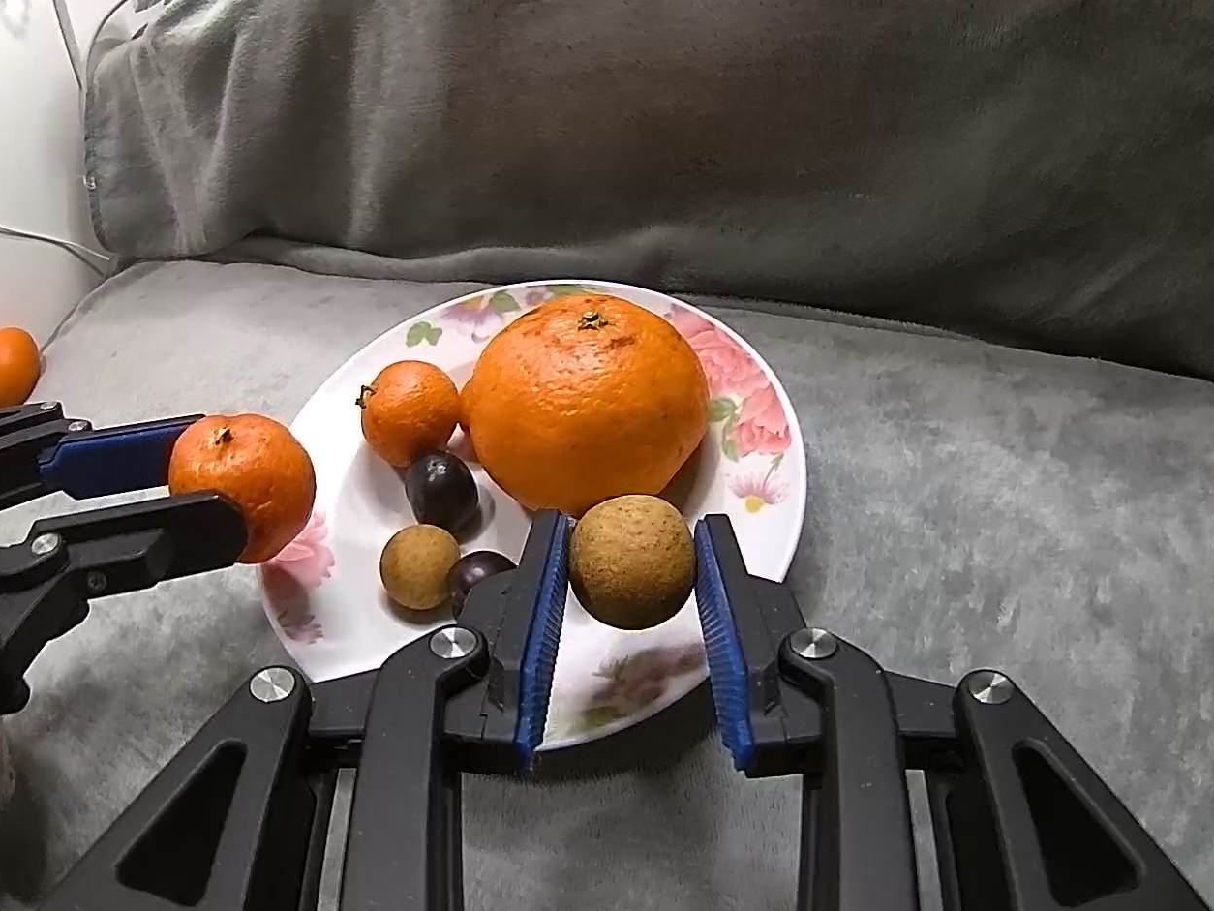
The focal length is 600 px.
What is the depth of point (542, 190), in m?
0.270
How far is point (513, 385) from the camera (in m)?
0.165
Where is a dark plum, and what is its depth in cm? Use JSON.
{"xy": [440, 486], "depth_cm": 18.3}
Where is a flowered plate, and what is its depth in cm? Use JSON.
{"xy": [327, 604], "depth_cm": 15.5}
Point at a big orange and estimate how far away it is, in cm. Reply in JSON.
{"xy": [585, 403], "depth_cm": 15.7}
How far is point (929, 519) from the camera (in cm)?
17.6
